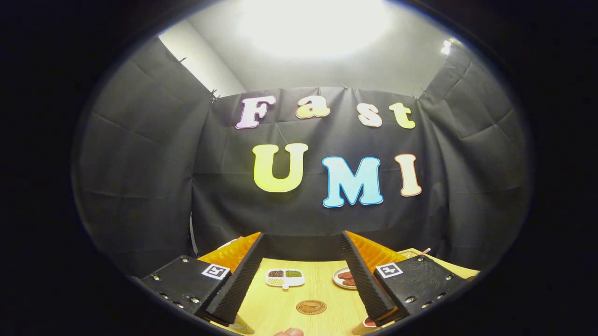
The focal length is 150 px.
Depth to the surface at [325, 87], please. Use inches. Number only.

41.5

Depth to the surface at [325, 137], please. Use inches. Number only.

35.5

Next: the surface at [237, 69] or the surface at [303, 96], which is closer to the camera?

surface at [303, 96]

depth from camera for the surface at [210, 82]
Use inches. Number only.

54.2

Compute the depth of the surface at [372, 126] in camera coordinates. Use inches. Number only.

36.1

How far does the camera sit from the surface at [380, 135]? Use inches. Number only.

35.2

